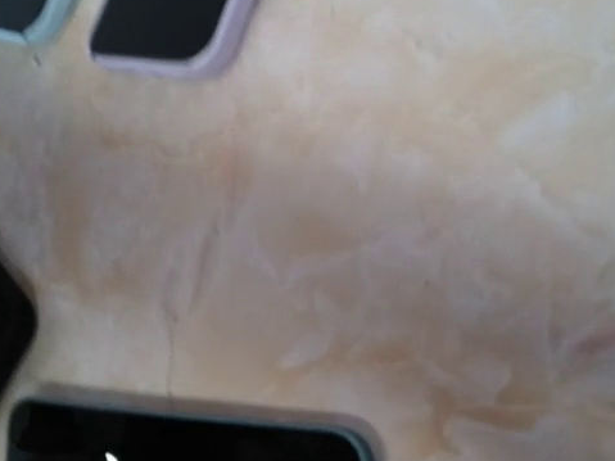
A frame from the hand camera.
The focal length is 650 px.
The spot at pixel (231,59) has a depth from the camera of 239 mm.
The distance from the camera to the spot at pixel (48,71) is 292 mm.
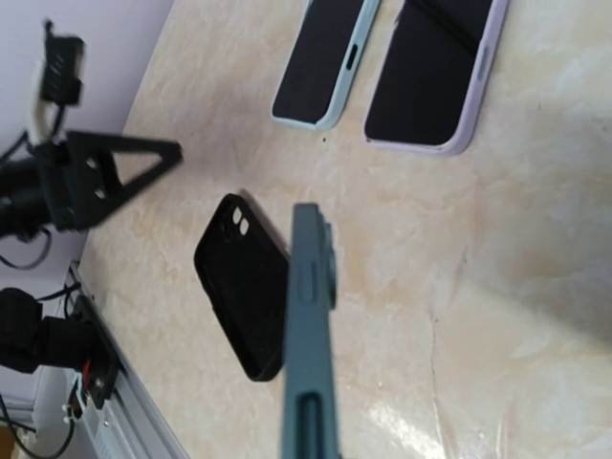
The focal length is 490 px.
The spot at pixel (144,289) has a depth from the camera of 512 mm.
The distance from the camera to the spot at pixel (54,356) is 540 mm.
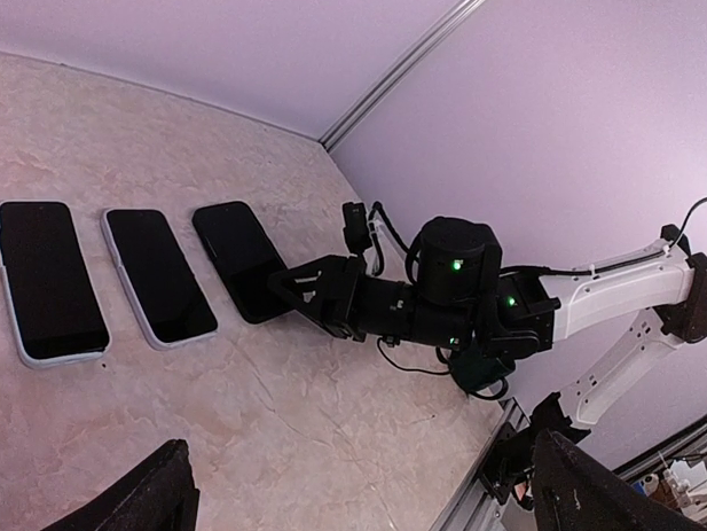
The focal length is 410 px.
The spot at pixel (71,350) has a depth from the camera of 233 mm.
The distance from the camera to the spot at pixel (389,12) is 709 mm.
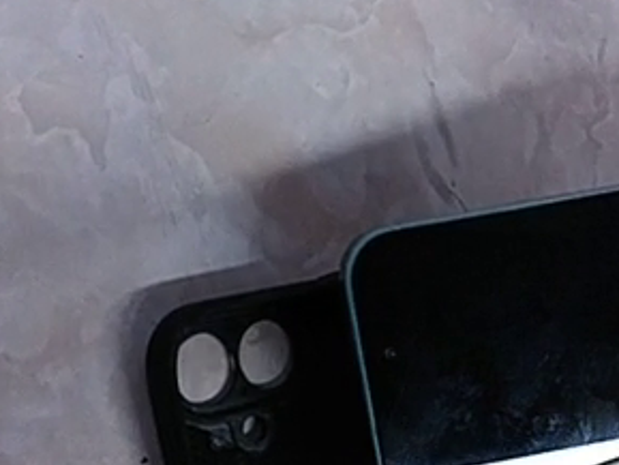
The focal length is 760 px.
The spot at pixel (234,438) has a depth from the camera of 171 mm.
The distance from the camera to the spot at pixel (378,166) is 220 mm.
